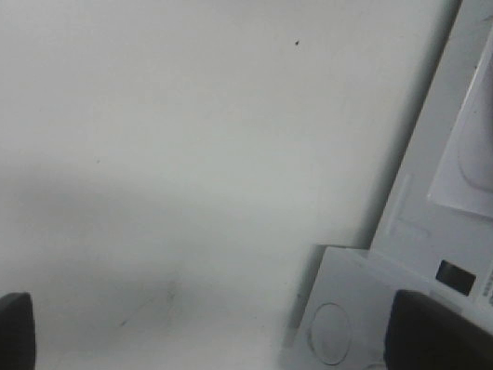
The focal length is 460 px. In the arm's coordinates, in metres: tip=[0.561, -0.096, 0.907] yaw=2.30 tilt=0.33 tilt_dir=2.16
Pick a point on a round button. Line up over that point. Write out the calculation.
Round button: pixel (328, 335)
Where the gripper would land: (114, 155)
Offset right in the picture ≈ 0.112 m
Offset up in the picture ≈ -0.107 m
Picture right, in the arm's axes = (cos(yaw), sin(yaw)) = (cos(2.30), sin(2.30)) = (-0.666, 0.746)
Picture up, in the arm's axes = (-sin(yaw), cos(yaw)) = (-0.746, -0.666)
Move = offset right × picture right + offset up × picture up = 0.112 × (-0.666, 0.746) + (-0.107) × (-0.746, -0.666) = (0.005, 0.155) m
Goal = tip + move = (0.561, -0.096) + (0.005, 0.155) = (0.566, 0.059) m
Distance to move = √(0.005² + 0.155²) = 0.155 m
Lined up already (within 0.02 m)? 0.155 ≥ 0.02, so no
